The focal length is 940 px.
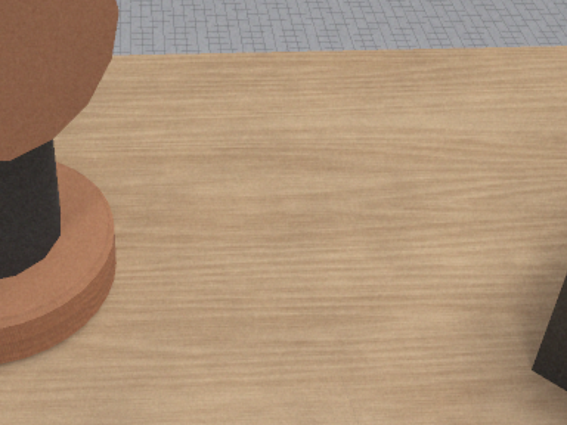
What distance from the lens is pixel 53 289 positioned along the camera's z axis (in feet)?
1.599

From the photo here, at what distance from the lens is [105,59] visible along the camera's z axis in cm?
43.2

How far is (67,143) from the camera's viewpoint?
630 millimetres

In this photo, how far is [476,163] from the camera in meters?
0.647

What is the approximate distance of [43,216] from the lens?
1.598 feet

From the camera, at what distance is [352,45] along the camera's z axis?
2427 mm
